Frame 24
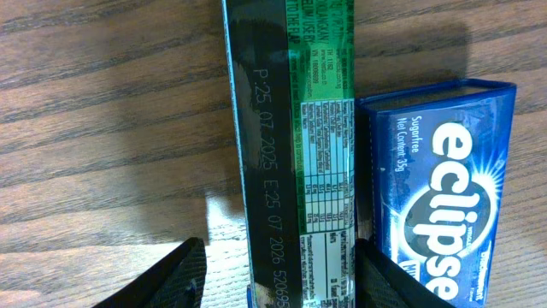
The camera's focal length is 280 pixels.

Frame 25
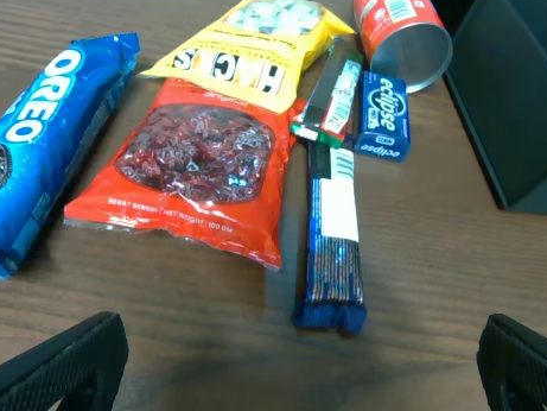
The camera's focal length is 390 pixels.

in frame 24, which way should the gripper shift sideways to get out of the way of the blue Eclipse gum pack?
left
